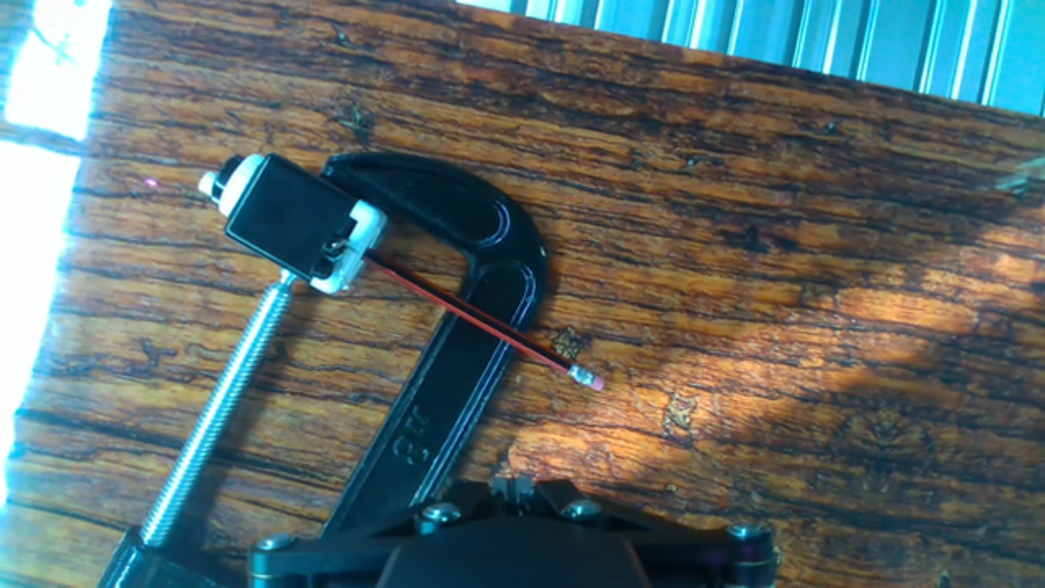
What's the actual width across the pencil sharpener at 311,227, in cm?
4.2
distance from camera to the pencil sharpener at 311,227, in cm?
33.1
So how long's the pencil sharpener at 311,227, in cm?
7.6
